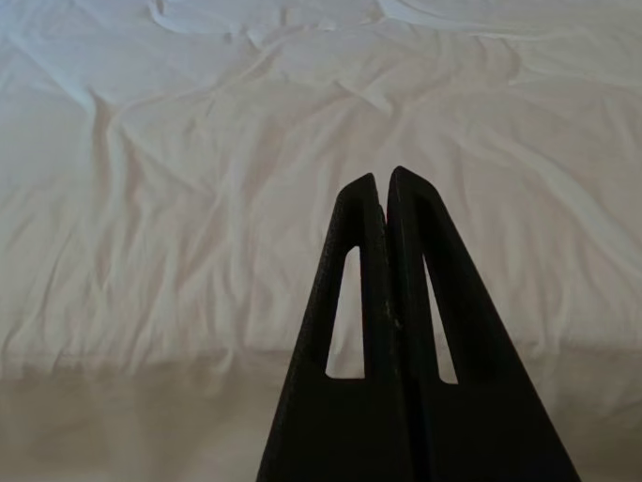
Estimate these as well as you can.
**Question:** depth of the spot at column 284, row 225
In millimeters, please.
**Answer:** About 499 mm.

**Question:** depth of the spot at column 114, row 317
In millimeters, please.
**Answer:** About 464 mm.

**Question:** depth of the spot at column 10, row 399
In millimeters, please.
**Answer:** About 483 mm.

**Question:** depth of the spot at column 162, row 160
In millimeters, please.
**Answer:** About 560 mm.

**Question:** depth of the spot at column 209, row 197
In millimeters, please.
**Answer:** About 524 mm.

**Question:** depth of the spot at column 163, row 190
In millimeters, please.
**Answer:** About 531 mm.

